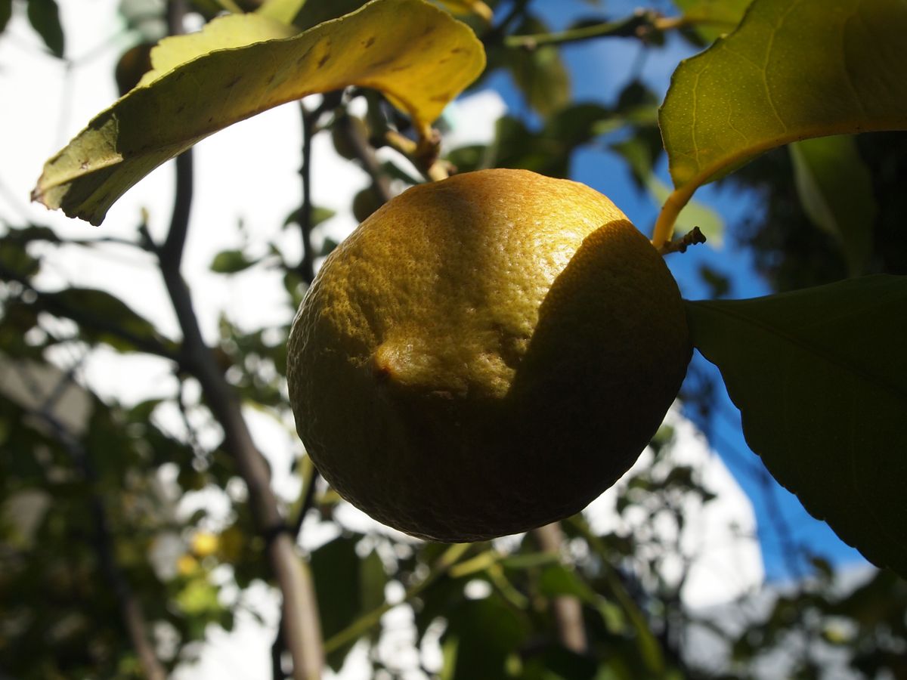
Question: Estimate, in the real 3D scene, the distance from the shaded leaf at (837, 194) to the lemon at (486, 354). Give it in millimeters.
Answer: 141 millimeters.

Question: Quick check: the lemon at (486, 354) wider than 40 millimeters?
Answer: Yes.

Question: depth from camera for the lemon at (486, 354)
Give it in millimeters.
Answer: 175 millimeters.

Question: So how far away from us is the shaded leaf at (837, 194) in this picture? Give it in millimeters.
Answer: 275 millimeters.

